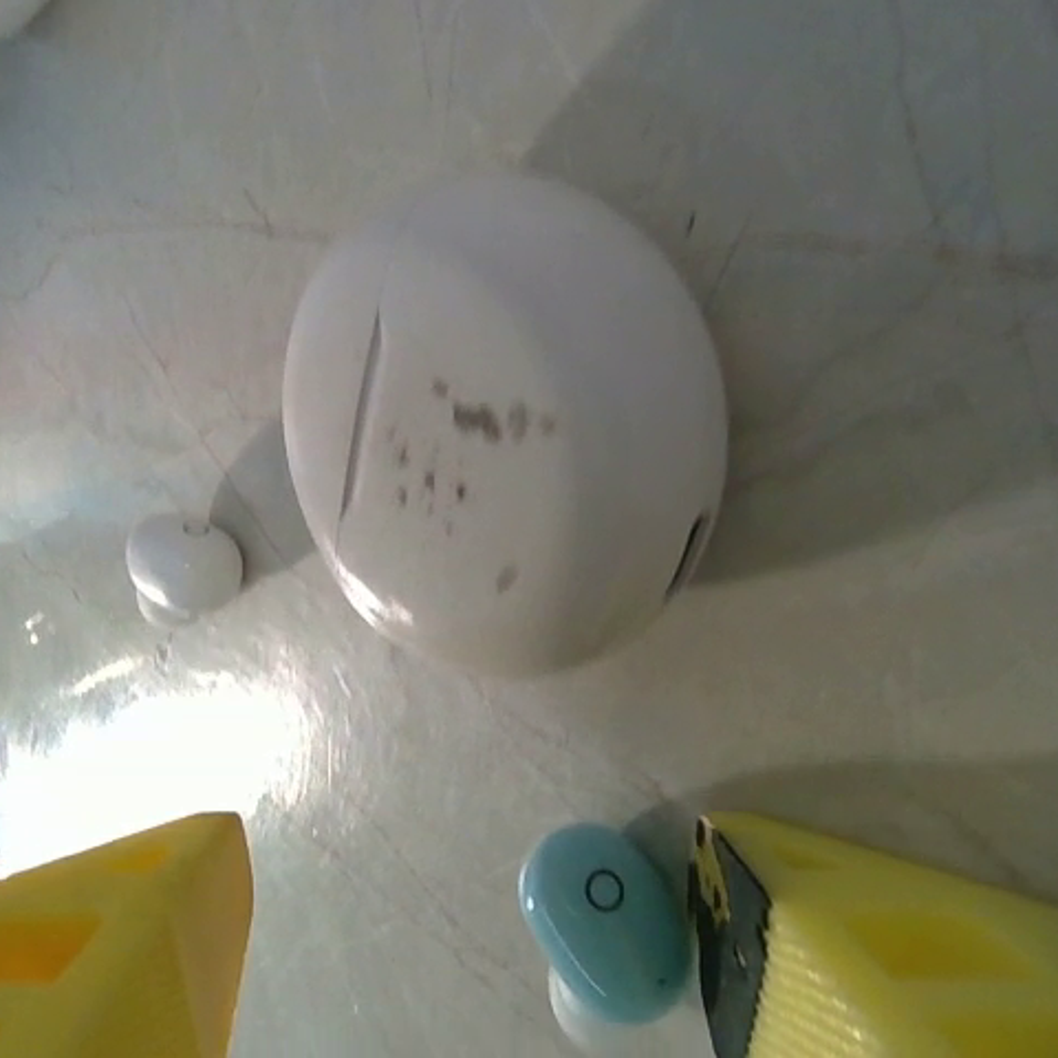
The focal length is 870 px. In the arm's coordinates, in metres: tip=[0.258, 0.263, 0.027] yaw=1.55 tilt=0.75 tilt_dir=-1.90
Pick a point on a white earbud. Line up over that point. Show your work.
White earbud: at (184, 563)
Where the gripper would land: (566, 790)
Gap right in the picture ~ -0.067 m
Gap up in the picture ~ 0.019 m
Picture right, in the arm's axes = (cos(yaw), sin(yaw)) = (cos(1.55), sin(1.55)) = (0.021, 1.000)
Picture up, in the arm's axes = (-sin(yaw), cos(yaw)) = (-1.000, 0.021)
Move = gap right * picture right + gap up * picture up = -0.067 * (0.021, 1.000) + 0.019 * (-1.000, 0.021) = (-0.020, -0.067) m
Goal = tip + move = (0.258, 0.263) + (-0.020, -0.067) = (0.238, 0.196) m
Length of the move = sqrt((-0.020)**2 + (-0.067)**2) = 0.070 m
Lined up already (within 0.02 m)? 0.070 >= 0.02, so no
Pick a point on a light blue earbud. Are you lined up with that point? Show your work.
Light blue earbud: at (609, 915)
Where the gripper would land: (566, 790)
Gap right in the picture ~ 0.012 m
Gap up in the picture ~ -0.007 m
Picture right, in the arm's axes = (cos(yaw), sin(yaw)) = (cos(1.55), sin(1.55)) = (0.021, 1.000)
Picture up, in the arm's axes = (-sin(yaw), cos(yaw)) = (-1.000, 0.021)
Move = gap right * picture right + gap up * picture up = 0.012 * (0.021, 1.000) + (-0.007) * (-1.000, 0.021) = (0.007, 0.012) m
Goal = tip + move = (0.258, 0.263) + (0.007, 0.012) = (0.265, 0.275) m
Length of the move = sqrt(0.007**2 + 0.012**2) = 0.014 m
Lined up (within 0.02 m)? 0.014 < 0.02, so yes
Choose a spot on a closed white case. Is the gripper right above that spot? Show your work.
Closed white case: at (505, 419)
Where the gripper would land: (566, 790)
Gap right in the picture ~ 0.009 m, ignoring height (the point only appears left of the landing spot because of the viewpoint)
Gap up in the picture ~ 0.048 m
Picture right, in the arm's axes = (cos(yaw), sin(yaw)) = (cos(1.55), sin(1.55)) = (0.021, 1.000)
Picture up, in the arm's axes = (-sin(yaw), cos(yaw)) = (-1.000, 0.021)
Move = gap right * picture right + gap up * picture up = 0.009 * (0.021, 1.000) + 0.048 * (-1.000, 0.021) = (-0.048, 0.010) m
Goal = tip + move = (0.258, 0.263) + (-0.048, 0.010) = (0.210, 0.273) m
Length of the move = sqrt((-0.048)**2 + 0.010**2) = 0.049 m
Lined up (within 0.02 m)? 0.049 >= 0.02, so no
